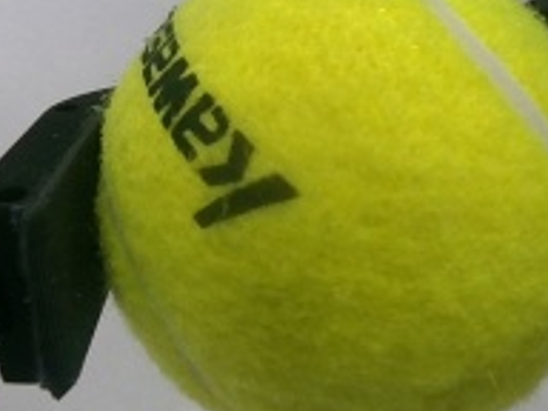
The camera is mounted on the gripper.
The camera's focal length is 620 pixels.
**Question:** Next, the distance between pixel x=18, y=312 and the ball at pixel x=352, y=192. Use inches.
**Answer:** I get 1.9 in.

**Question:** Tell me the distance between pixel x=412, y=47 and pixel x=129, y=24. Use inches.
**Answer:** Roughly 11.1 in.

**Question:** Estimate the distance between the camera and the ball at pixel x=352, y=192. Use inches.
**Answer:** Close to 2.0 in.

